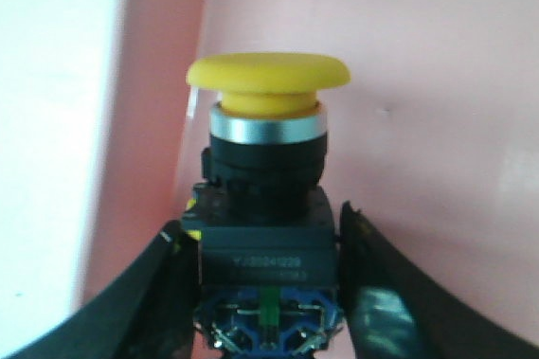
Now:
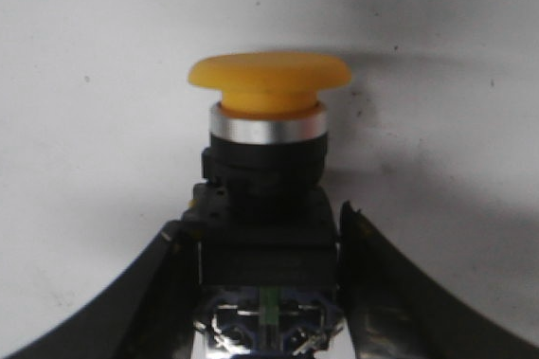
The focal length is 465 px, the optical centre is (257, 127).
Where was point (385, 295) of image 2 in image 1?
on the gripper
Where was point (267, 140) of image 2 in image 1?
moved
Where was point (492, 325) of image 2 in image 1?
on the gripper
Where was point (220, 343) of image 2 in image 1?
moved
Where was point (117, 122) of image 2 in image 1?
out of view
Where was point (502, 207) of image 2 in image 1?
out of view
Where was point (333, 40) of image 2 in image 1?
out of view
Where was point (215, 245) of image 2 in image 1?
moved
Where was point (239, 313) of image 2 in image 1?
moved
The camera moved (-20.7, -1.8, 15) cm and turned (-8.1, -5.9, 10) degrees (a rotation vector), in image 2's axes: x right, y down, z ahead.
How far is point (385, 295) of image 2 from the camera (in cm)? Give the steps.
Same point in image 1: it moves with the camera, so can't triangulate
Depth by eye ≈ 8.0 cm
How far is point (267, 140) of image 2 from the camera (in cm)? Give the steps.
Same point in image 1: it moved, so can't triangulate
Depth by eye ≈ 10.5 cm
